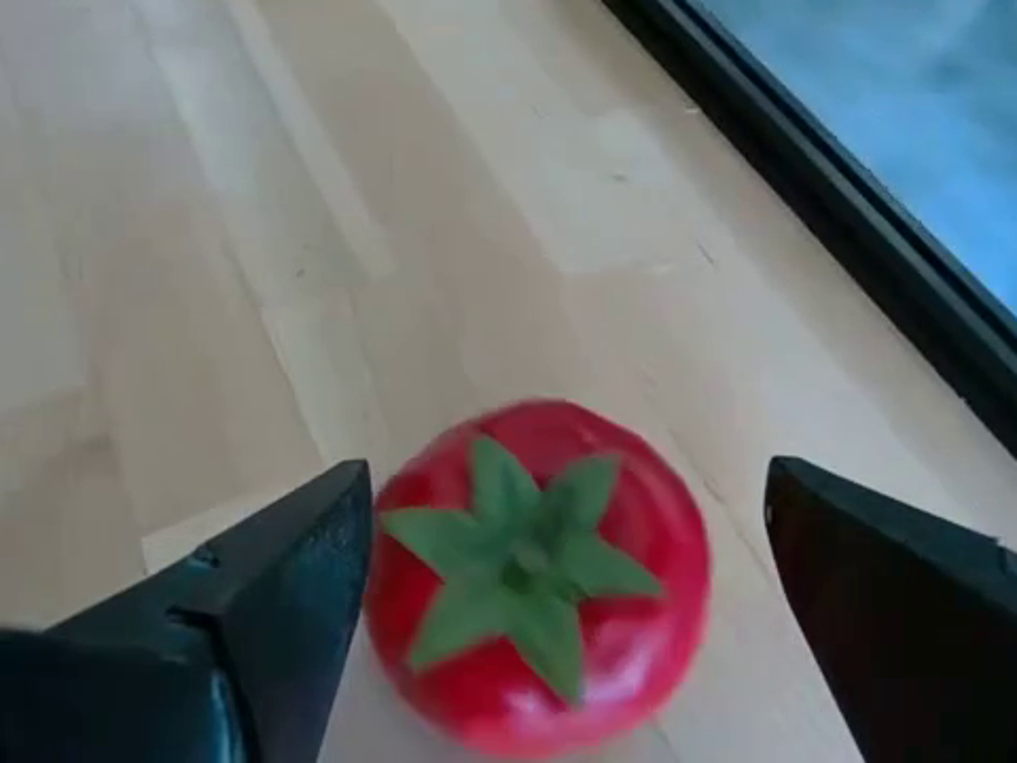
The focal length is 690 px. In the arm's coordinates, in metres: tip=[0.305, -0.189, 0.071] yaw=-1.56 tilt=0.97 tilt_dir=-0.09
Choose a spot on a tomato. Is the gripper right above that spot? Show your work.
Tomato: at (530, 560)
Spot straight below the gripper: (545, 526)
Gap right in the picture ≈ -0.003 m
Gap up in the picture ≈ -0.007 m
Picture right, in the arm's axes = (cos(yaw), sin(yaw)) = (cos(-1.56), sin(-1.56)) = (0.011, -1.000)
Picture up, in the arm's axes = (-sin(yaw), cos(yaw)) = (1.000, 0.011)
Move = gap right × picture right + gap up × picture up = -0.003 × (0.011, -1.000) + (-0.007) × (1.000, 0.011) = (-0.007, 0.003) m
Target = tip + move = (0.305, -0.189) + (-0.007, 0.003) = (0.298, -0.186) m
Distance to move = √((-0.007)² + 0.003²) = 0.008 m
Lined up (within 0.02 m)? 0.008 < 0.02, so yes
